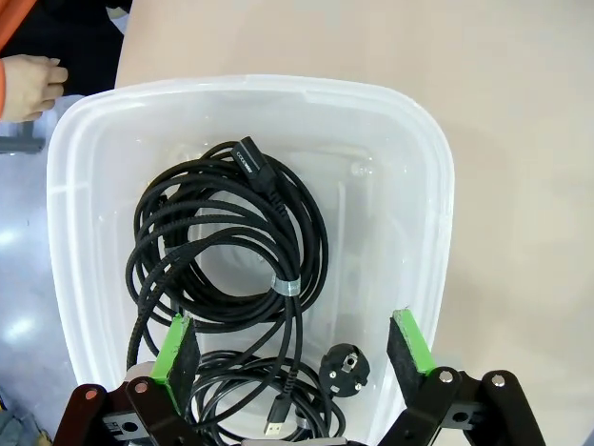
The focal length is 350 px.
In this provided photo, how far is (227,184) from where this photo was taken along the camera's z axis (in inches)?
8.14

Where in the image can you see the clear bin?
[437,215]

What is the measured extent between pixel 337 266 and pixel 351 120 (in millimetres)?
126

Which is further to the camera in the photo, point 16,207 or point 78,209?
point 16,207

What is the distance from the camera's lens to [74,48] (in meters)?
0.40

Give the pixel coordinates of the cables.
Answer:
(228, 283)

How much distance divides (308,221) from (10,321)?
94.52 inches

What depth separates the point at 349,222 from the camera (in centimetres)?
25.1

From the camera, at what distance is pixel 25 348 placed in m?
1.64

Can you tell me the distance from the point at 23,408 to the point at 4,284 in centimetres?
122.2

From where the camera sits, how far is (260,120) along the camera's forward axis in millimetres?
187

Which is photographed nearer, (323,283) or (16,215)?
(323,283)

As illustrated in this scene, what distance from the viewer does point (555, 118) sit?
0.21m

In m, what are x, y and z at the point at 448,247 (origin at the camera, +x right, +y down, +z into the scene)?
(0.065, 0.010, 0.139)

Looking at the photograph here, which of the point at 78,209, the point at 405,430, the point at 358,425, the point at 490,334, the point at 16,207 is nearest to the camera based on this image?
the point at 405,430

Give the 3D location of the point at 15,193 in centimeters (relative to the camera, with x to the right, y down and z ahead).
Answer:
(-148.3, -16.4, 138.7)

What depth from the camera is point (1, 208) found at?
4.686 feet

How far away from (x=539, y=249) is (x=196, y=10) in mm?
345

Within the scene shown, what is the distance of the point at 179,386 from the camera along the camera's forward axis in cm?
10.6
